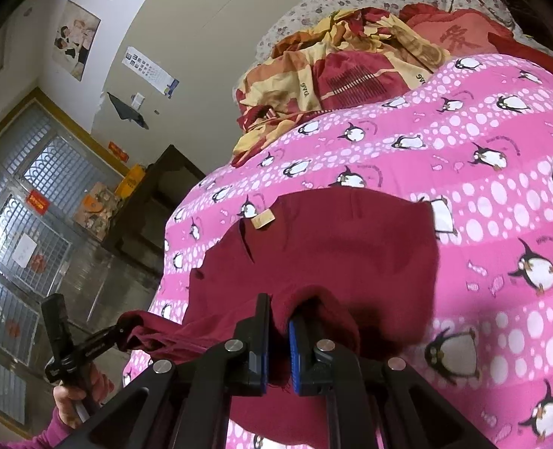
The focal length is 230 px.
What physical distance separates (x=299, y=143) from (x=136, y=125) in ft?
6.138

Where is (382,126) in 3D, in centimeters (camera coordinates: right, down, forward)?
(17.6, -16.7, 33.5)

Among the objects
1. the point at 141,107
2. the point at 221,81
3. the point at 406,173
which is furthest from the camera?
the point at 141,107

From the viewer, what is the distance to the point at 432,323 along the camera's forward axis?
15.8cm

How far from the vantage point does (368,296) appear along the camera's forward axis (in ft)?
0.641

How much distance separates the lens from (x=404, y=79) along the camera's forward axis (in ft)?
1.569

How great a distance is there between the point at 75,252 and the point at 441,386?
265.9cm

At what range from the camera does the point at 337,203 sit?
0.892 ft

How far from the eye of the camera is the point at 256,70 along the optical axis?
0.657 metres

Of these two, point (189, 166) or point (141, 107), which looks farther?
point (189, 166)

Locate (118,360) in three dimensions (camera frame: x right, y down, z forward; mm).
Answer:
(-1592, 1334, 1609)

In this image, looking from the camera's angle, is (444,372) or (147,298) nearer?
(444,372)

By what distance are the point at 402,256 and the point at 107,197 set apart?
8.214 feet

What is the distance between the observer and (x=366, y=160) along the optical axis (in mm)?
296

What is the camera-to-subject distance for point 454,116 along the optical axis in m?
0.232

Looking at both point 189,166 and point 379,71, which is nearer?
point 379,71

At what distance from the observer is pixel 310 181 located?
332 millimetres

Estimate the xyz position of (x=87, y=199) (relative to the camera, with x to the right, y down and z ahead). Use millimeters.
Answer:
(-1851, -285, 1706)

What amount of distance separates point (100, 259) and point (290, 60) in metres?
2.452

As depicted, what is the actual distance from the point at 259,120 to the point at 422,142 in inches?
19.62

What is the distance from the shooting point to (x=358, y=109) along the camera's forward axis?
409 mm

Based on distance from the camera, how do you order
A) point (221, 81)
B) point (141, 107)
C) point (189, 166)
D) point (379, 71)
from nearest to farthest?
point (379, 71) → point (221, 81) → point (141, 107) → point (189, 166)

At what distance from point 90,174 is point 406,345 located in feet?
9.167
